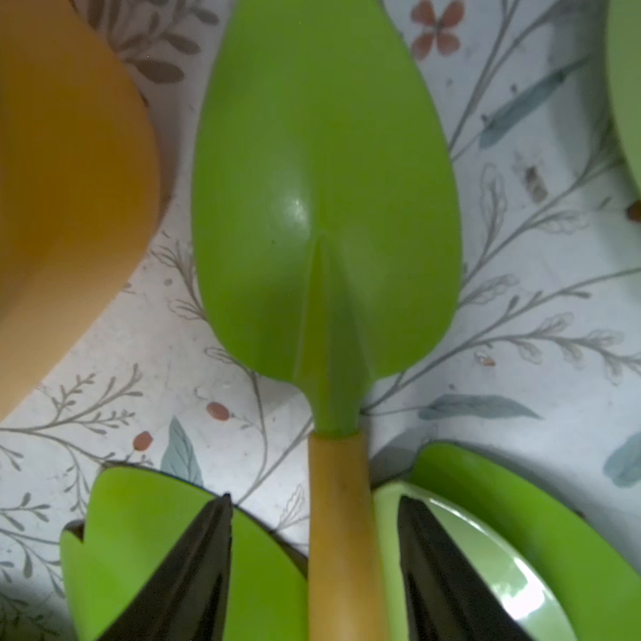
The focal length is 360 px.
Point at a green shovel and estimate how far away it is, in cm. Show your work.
Location: (328, 234)
Edge pixels: (210, 320), (450, 320)
Span in pixels = 450 - 210 = 240 px
True span ≈ 6.8 cm
Depth = focal length · true span / span in pixels = 360 · 6.8 / 240 = 10.2 cm
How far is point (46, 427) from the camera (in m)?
0.129
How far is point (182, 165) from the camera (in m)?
0.107
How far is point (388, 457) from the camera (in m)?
0.116
